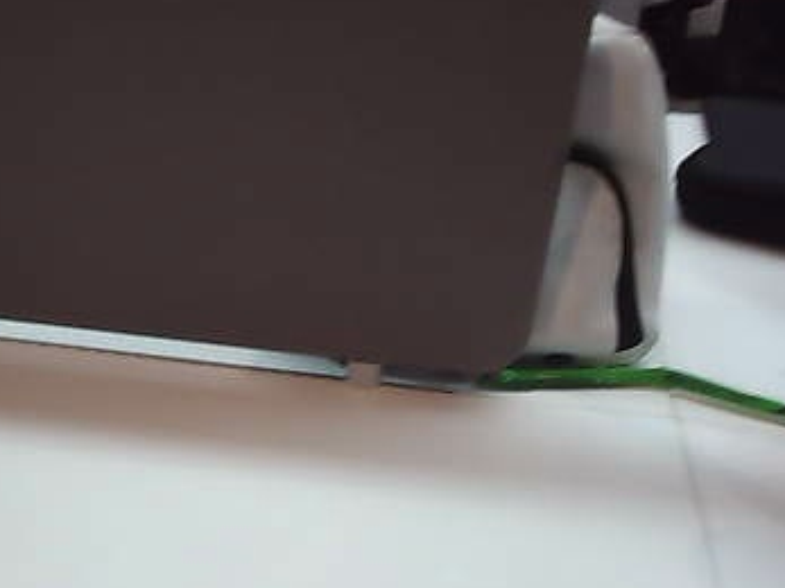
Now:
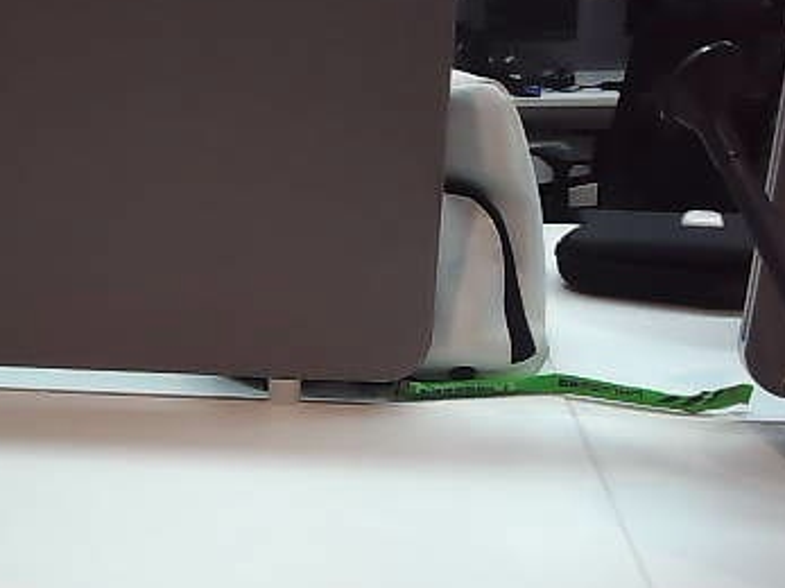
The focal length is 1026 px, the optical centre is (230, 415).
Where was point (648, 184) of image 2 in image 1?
[777, 18]
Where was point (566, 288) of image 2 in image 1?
[686, 219]
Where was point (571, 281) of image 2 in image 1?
[692, 209]
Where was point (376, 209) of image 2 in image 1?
[482, 198]
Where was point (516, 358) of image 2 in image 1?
[622, 346]
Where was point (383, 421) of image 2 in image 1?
[469, 419]
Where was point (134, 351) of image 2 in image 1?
[204, 325]
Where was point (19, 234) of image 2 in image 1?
[84, 197]
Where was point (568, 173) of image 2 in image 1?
out of view
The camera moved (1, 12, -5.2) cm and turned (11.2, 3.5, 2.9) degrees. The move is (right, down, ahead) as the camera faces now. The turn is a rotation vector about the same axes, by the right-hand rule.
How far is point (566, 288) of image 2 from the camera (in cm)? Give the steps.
Same point in image 1: (686, 219)
Lens distortion: small
With the camera's turn undone = (686, 219) rotated by (-11.2, -3.5, -2.9) degrees = (600, 404)
Shift in y = 404 - 288 = 116 px
Pixels from centre = 404 - 415 = -11 px
Depth = (focal length × move down - pixels from centre × move ahead) / shift = (1026 × 12 - (-11) × (-5.2)) / 116 = (12312 - 57.2) / 116 = 12254.8 / 116 = 105.6 cm
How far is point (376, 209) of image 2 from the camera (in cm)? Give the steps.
Same point in image 1: (482, 198)
Lens distortion: small
With the camera's turn undone = (482, 198) rotated by (-11.2, -3.5, -2.9) degrees = (406, 393)
Shift in y = 393 - 209 = 184 px
Pixels from centre = 393 - 415 = -22 px
Depth = (focal length × move down - pixels from centre × move ahead) / shift = (1026 × 12 - (-22) × (-5.2)) / 184 = (12312 - 114.4) / 184 = 12197.6 / 184 = 66.3 cm
